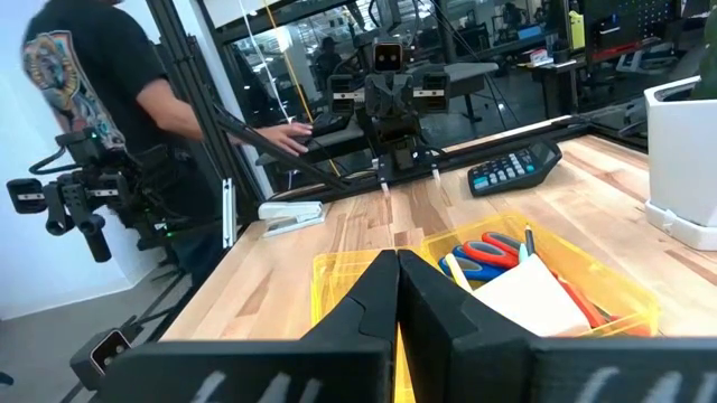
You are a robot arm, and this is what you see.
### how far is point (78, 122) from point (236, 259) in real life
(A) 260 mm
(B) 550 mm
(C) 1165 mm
B

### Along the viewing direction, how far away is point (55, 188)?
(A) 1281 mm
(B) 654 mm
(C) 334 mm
B

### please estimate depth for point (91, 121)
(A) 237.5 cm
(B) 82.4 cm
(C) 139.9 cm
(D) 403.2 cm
B

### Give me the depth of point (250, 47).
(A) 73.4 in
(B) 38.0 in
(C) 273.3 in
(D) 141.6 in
D

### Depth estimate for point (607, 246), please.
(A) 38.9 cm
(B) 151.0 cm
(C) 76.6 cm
A

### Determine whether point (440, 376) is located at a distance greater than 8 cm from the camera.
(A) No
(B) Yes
A

